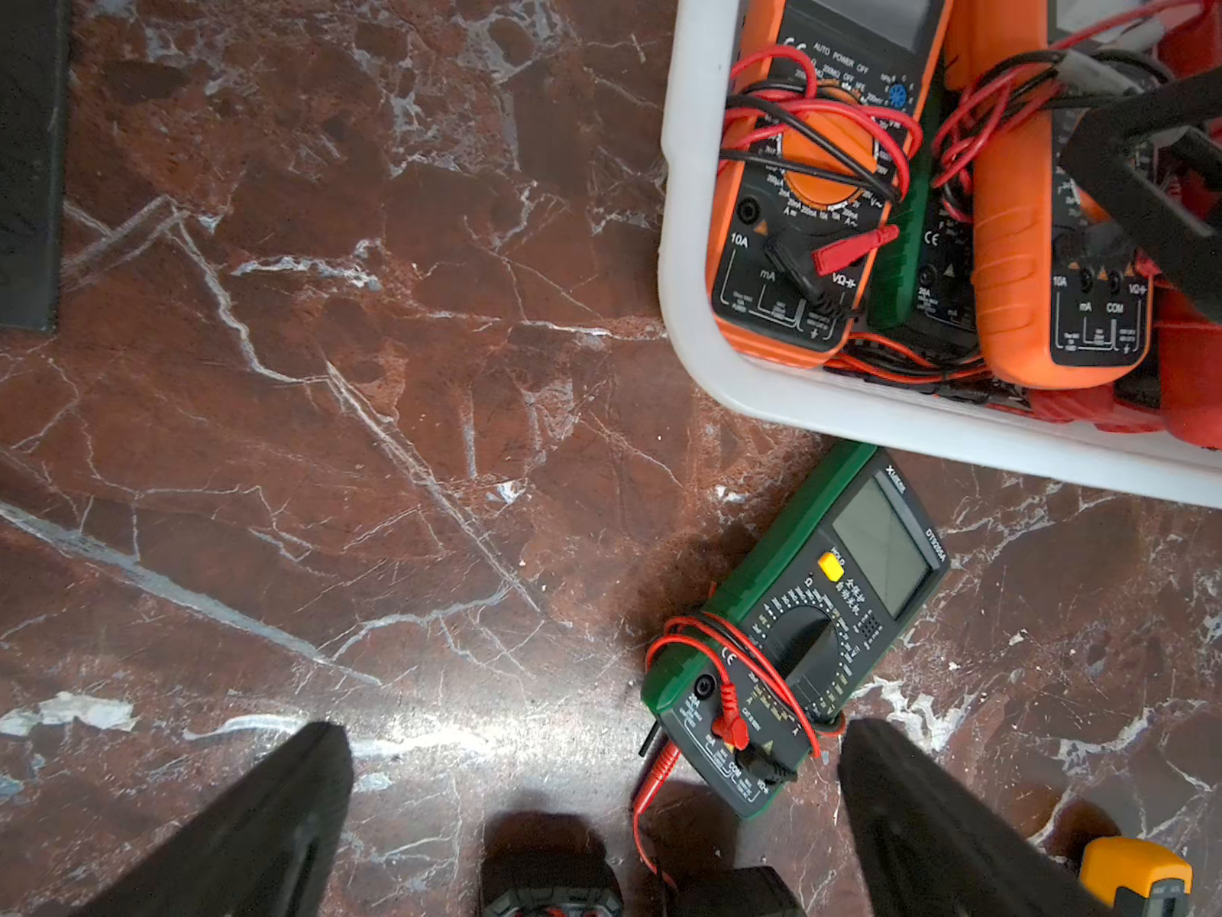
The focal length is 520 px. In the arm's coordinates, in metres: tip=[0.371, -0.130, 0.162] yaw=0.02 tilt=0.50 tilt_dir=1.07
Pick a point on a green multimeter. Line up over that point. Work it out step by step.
Green multimeter: pixel (829, 590)
Spot straight below the gripper: (510, 558)
Gap right in the image ≈ 0.148 m
Gap up in the image ≈ -0.016 m
Image right, in the arm's axes = (cos(yaw), sin(yaw)) = (cos(0.02), sin(0.02)) = (1.000, 0.020)
Image up, in the arm's axes = (-sin(yaw), cos(yaw)) = (-0.020, 1.000)
Move = gap right * image right + gap up * image up = 0.148 * (1.000, 0.020) + (-0.016) * (-0.020, 1.000) = (0.148, -0.013) m
Goal = tip + move = (0.371, -0.130) + (0.148, -0.013) = (0.519, -0.143) m
Length of the move = sqrt(0.148^2 + (-0.013)^2) = 0.149 m
Lined up already (within 0.02 m)? 0.149 >= 0.02, so no
